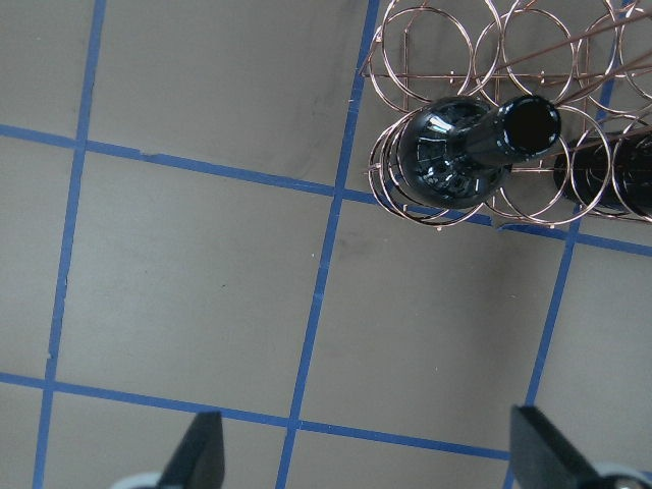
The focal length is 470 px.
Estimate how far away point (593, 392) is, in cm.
49.1
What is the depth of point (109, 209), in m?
0.444
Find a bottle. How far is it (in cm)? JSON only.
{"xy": [460, 145], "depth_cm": 26.0}
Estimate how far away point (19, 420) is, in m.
0.466
